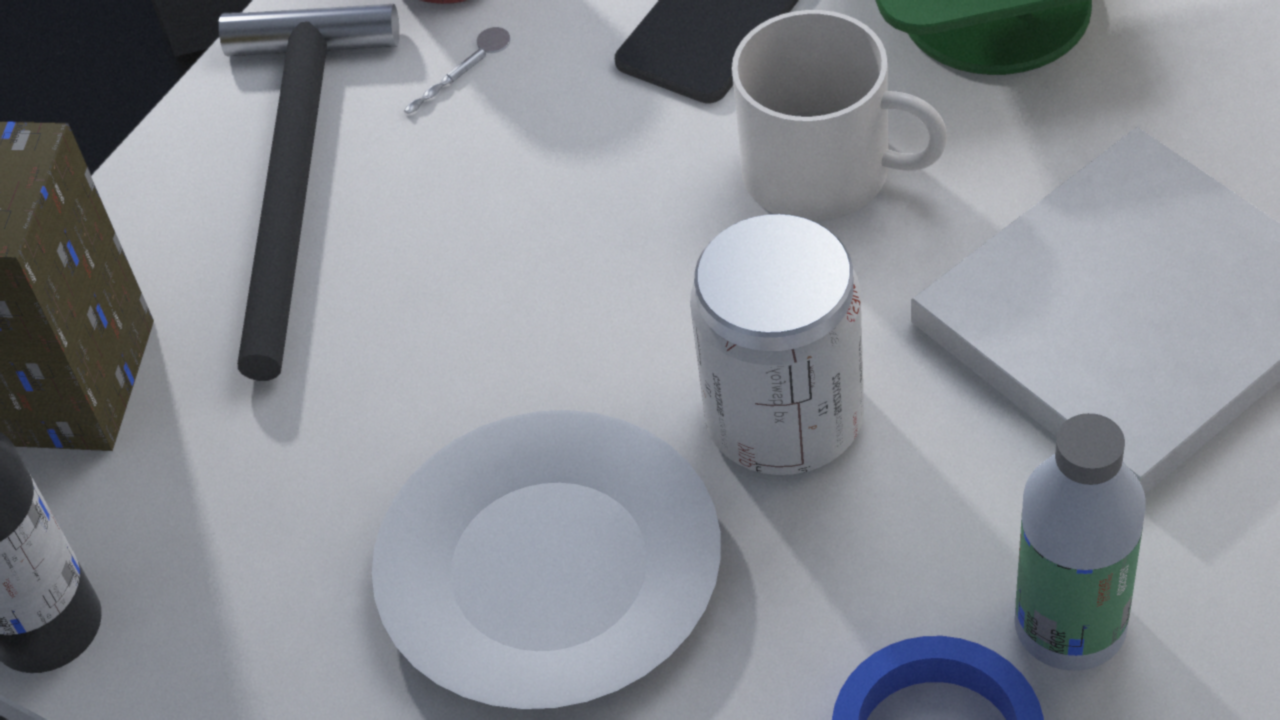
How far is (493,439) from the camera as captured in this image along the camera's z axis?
1.20 meters

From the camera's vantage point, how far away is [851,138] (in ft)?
4.08

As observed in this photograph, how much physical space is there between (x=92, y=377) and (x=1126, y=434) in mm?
552

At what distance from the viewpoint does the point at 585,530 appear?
117.3 centimetres

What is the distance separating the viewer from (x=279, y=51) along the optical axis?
1410mm

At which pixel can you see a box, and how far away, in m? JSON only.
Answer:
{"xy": [62, 298], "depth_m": 1.164}

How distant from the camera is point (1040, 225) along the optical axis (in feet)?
4.09

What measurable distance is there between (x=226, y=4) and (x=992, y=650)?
1.83m

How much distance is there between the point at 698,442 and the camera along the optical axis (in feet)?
3.96

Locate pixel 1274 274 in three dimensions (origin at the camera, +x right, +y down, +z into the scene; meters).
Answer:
(0.344, -0.046, 1.209)

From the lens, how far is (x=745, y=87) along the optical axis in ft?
4.22

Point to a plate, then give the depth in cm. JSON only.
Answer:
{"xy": [546, 559], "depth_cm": 116.5}

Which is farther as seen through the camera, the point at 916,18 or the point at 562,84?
the point at 562,84

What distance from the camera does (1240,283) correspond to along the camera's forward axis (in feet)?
3.96

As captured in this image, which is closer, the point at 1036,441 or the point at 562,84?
the point at 1036,441

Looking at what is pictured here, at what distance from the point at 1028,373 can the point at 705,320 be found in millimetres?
189

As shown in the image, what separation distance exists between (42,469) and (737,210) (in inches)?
16.58

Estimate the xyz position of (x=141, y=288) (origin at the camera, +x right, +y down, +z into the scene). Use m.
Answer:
(-0.293, -0.042, 1.312)

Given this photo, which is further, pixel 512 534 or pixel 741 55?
pixel 741 55
